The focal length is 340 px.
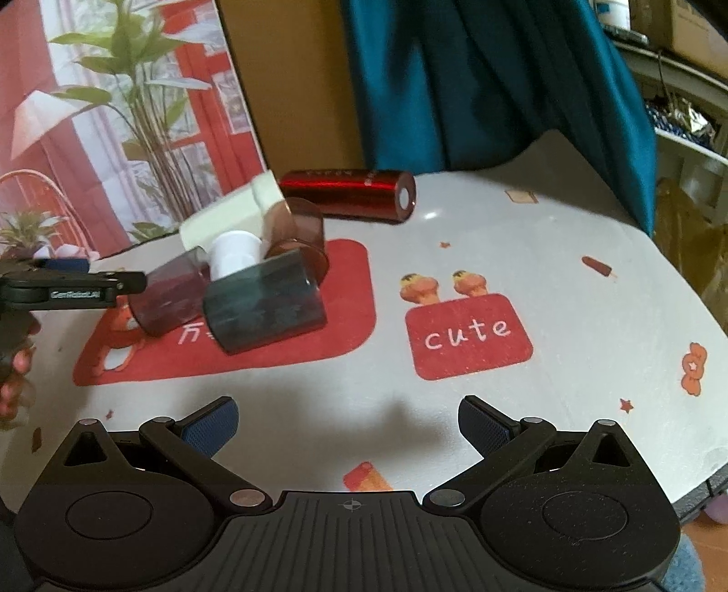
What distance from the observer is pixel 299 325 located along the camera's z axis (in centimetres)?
27.1

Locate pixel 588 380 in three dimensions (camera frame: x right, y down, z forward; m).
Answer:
(0.170, 0.044, 0.197)

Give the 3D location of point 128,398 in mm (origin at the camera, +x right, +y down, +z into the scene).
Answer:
(-214, 77, 269)

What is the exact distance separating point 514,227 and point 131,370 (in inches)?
17.38

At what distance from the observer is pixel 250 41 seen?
438 millimetres

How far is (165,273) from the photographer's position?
1.007ft

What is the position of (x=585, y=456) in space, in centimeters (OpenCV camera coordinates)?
(5.5, 3.2, 6.1)

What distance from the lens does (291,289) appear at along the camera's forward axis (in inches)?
10.05

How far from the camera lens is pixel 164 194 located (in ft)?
2.115

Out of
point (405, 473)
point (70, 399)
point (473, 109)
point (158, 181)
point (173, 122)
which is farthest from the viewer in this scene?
point (158, 181)

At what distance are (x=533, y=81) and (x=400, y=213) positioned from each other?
0.252 metres

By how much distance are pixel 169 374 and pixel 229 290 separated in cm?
10.8

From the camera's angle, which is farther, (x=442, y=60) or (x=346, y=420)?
(x=442, y=60)

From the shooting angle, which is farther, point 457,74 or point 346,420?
point 457,74

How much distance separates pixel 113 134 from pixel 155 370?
1.930ft

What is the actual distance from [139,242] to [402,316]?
727mm

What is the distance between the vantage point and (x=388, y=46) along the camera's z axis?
1.082 feet

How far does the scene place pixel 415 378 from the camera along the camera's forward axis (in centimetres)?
23.4

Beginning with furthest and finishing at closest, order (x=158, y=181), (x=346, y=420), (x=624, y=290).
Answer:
(x=158, y=181)
(x=624, y=290)
(x=346, y=420)

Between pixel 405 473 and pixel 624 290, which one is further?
pixel 624 290

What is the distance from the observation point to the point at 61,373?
0.317m

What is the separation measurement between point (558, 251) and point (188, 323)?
1.296 feet

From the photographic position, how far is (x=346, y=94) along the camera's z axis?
432 millimetres
